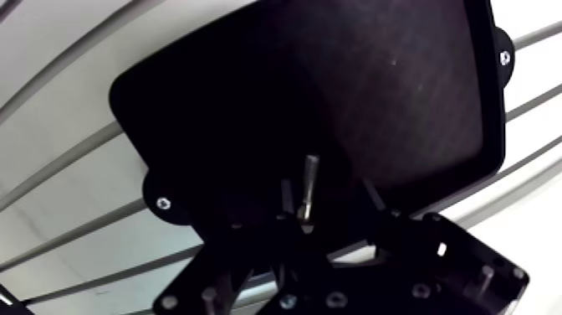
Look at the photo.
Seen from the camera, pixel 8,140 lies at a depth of one hundred sixty millimetres.
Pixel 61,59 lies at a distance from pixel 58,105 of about twenty-seven millimetres.
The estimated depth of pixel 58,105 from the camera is one hundred fifty-three millimetres.
